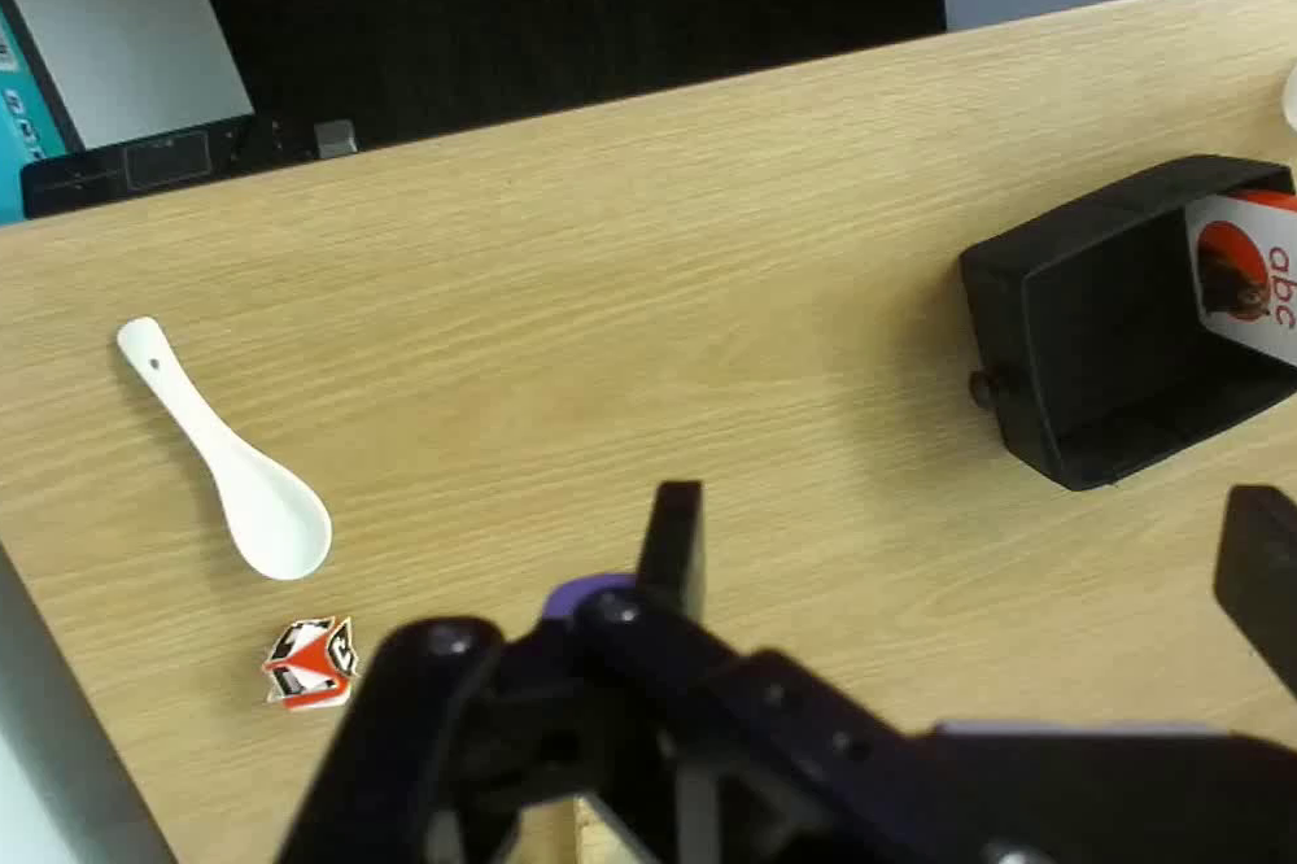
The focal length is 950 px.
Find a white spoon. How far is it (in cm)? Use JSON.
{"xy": [269, 502], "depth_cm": 47.9}
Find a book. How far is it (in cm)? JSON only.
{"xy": [1266, 239], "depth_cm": 50.2}
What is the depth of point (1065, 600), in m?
0.65
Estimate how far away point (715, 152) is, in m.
0.49
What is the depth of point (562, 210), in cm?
47.9
